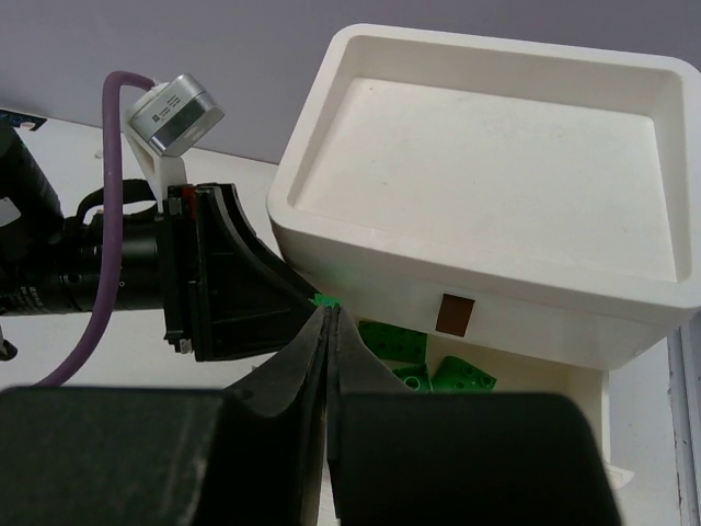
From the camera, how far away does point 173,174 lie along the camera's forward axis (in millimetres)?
244

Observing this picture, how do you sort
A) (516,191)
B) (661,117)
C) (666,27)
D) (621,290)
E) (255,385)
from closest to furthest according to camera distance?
(255,385), (621,290), (516,191), (661,117), (666,27)

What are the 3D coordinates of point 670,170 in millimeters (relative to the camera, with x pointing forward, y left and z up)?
(284, -215, 66)

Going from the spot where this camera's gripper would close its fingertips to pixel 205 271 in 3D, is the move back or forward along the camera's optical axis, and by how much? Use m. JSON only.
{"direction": "forward", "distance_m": 0.088}

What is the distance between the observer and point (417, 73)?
349 millimetres

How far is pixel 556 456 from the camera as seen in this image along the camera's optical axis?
0.031 m

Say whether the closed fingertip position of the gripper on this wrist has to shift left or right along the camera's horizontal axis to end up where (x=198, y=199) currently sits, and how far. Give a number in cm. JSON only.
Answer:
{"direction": "left", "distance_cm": 7.6}

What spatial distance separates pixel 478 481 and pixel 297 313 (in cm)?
23.9

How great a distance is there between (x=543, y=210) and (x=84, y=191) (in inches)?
25.54

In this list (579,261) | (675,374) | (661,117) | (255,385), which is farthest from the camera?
(675,374)

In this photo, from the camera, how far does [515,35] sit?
40.3cm

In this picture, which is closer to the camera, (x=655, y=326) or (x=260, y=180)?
(x=655, y=326)

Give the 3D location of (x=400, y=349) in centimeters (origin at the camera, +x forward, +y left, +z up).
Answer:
(38.3, -4.4, -7.1)

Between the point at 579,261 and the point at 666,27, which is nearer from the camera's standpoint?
the point at 579,261

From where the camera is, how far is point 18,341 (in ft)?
1.681

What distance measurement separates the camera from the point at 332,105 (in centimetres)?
32.8

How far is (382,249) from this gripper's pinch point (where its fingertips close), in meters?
0.117

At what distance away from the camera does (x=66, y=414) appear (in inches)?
1.28

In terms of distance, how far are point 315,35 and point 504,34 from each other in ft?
0.650

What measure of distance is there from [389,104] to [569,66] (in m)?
0.136

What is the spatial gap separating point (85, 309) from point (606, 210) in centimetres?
33.0

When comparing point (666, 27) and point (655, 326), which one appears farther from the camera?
point (666, 27)

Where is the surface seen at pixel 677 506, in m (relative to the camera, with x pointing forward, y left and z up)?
(0.391, -0.300, -0.218)

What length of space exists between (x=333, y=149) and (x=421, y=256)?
11.6 cm

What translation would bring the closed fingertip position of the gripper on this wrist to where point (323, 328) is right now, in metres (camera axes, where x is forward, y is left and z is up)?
(-0.029, 0.001, 0.000)

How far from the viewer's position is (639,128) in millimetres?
316

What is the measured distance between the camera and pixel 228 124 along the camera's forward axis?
0.621 m
